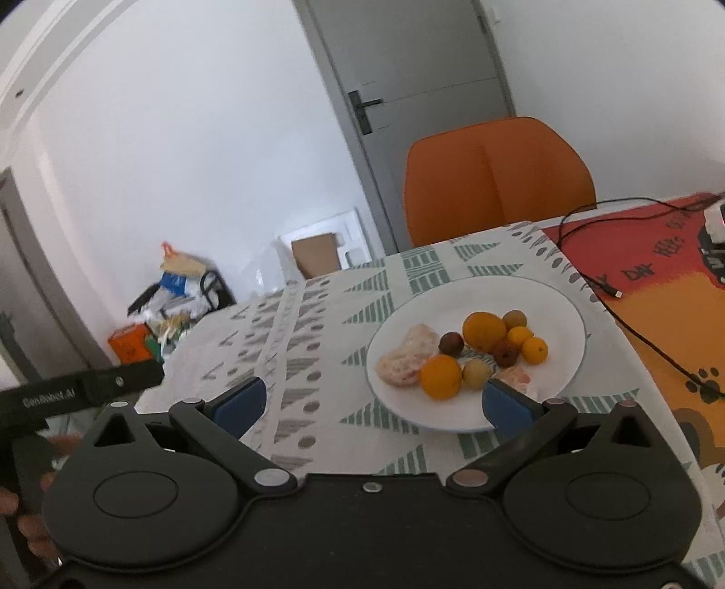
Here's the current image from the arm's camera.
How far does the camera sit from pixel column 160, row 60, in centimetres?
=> It's 126.4 cm away.
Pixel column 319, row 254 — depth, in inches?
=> Its depth is about 71.6 in.
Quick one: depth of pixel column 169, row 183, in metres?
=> It's about 1.651 m away.
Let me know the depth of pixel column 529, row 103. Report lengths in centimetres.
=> It's about 125.6 cm away.
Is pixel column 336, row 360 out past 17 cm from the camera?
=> Yes
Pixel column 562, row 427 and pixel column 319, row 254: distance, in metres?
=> Roughly 1.803 m in a straight line.
